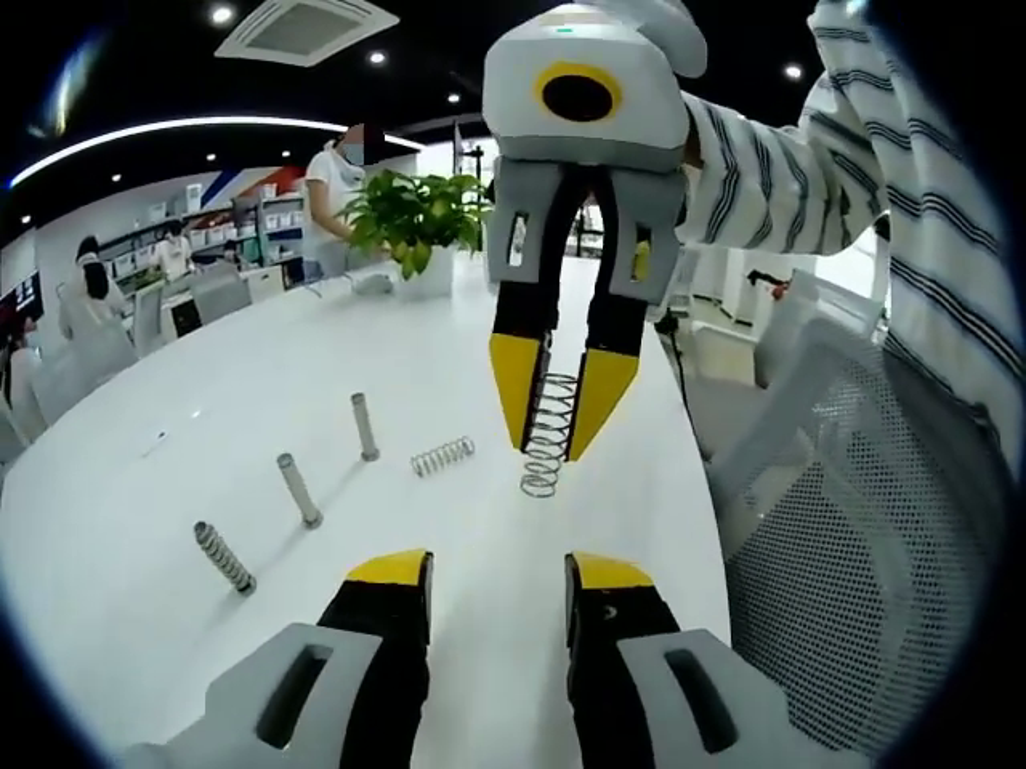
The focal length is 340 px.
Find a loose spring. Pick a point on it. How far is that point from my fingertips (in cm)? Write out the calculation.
Where the fingertips would meet: at (514, 556), depth: about 11.6 cm
Loose spring: at (444, 458), depth: about 26.6 cm
Ahead = object depth - fingertip depth = 26.6 - 11.6 = 15.0 cm
Right of the fingertips: about -5.2 cm
Down from the fingertips: about -1.0 cm
Straight-line distance = sqrt(ahead^2 + right^2 + down^2) = sqrt(15.0^2 + (-5.2)^2 + (-1.0)^2) = 15.9 cm
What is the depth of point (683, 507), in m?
0.222
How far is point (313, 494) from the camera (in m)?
0.225
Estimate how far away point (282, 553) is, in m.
0.173
